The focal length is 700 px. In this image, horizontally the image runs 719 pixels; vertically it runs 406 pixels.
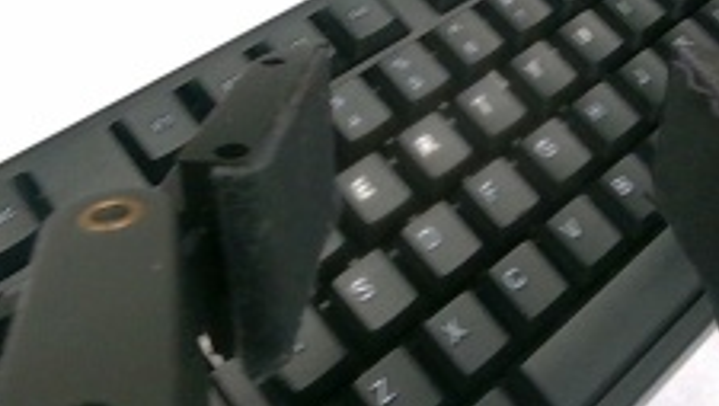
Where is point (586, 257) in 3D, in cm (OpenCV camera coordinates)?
(5.2, 1.2, 15.4)

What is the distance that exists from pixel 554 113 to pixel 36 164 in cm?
12.2

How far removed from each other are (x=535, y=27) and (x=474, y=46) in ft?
0.06

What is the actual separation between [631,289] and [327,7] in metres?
0.10

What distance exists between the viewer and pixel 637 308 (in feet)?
0.50

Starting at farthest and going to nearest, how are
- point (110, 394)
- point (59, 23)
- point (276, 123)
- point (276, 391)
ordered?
point (59, 23), point (276, 391), point (276, 123), point (110, 394)

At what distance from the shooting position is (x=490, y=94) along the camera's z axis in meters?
0.17

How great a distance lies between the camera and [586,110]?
0.556ft

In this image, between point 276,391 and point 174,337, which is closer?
point 174,337

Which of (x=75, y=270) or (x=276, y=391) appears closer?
(x=75, y=270)

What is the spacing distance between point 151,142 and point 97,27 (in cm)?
5.7

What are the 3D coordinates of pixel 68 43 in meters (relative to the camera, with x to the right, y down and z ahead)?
(-0.077, -0.043, 0.194)

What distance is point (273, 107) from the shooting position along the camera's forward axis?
0.09 metres

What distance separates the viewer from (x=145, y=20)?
19.9 centimetres

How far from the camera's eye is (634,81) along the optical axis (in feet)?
0.57

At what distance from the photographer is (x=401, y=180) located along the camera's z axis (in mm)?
160

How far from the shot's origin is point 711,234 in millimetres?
92

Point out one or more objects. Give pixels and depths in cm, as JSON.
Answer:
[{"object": "letter keys", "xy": [496, 196], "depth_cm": 15.9}]
